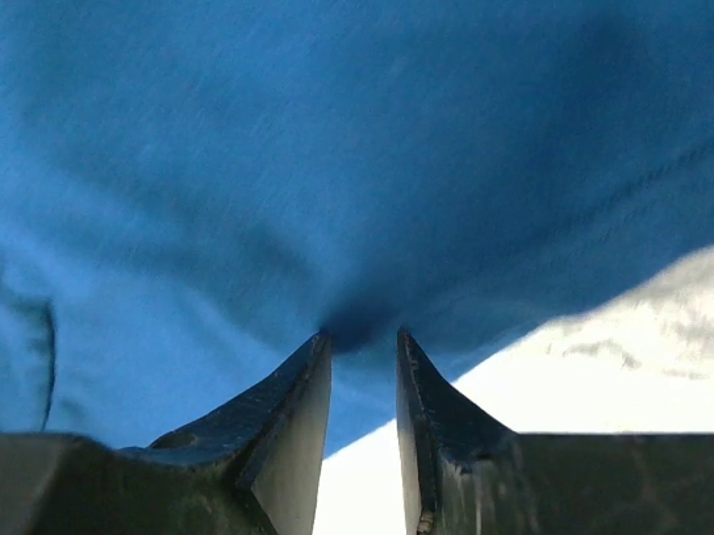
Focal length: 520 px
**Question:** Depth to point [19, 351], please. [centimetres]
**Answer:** 20.0

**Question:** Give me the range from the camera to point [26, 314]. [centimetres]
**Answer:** 17.7

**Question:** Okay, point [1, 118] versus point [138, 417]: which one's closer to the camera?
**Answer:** point [1, 118]

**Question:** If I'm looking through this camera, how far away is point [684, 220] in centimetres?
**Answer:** 11.1

